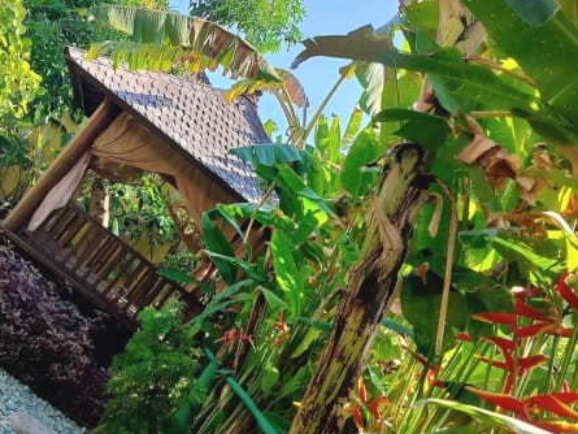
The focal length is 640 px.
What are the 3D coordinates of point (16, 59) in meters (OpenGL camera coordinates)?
(-1.05, 0.61, -2.39)

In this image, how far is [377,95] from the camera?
7.68ft

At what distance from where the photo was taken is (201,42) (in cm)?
486

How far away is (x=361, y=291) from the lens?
986 millimetres

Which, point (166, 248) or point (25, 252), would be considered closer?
point (25, 252)

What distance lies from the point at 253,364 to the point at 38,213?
4.11 m

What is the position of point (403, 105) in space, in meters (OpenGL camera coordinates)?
(0.25, 0.25, -1.45)

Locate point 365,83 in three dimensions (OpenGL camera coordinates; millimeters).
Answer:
(265, 463, -2247)

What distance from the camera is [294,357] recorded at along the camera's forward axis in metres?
2.13

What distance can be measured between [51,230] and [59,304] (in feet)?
4.14

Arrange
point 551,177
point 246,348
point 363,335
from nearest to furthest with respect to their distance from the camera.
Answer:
point 551,177
point 363,335
point 246,348

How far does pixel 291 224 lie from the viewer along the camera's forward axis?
2.60 metres

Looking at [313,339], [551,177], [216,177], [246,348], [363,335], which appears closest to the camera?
[551,177]

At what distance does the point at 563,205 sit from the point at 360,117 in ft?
11.1

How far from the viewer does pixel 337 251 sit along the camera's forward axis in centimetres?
216

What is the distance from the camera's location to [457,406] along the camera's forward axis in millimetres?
728

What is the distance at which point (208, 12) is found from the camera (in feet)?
36.0

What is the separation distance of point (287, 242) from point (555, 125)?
157 centimetres

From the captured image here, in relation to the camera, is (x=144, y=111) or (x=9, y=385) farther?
(x=144, y=111)

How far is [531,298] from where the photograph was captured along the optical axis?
1.11 metres

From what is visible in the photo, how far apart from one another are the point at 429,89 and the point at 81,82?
552 cm

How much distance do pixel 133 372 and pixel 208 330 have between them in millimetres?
637
